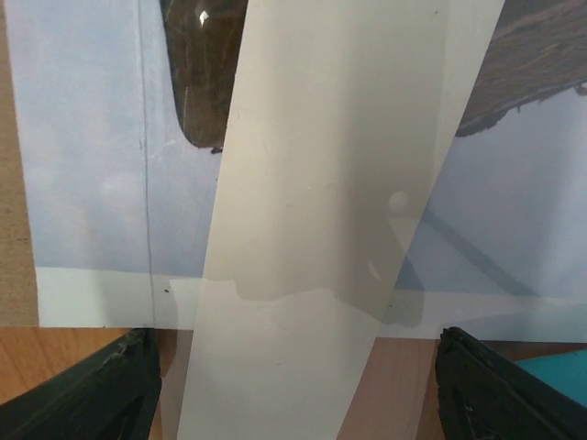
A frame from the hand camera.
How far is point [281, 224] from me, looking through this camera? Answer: approximately 8.4 centimeters
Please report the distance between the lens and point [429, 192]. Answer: approximately 9.0 centimeters
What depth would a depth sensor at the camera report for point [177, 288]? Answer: approximately 8.8 centimeters
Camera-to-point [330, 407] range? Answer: approximately 11.1 centimeters
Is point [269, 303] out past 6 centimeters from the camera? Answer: yep
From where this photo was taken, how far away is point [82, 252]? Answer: approximately 8.2 centimeters
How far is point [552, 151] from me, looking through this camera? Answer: approximately 9.2 centimeters
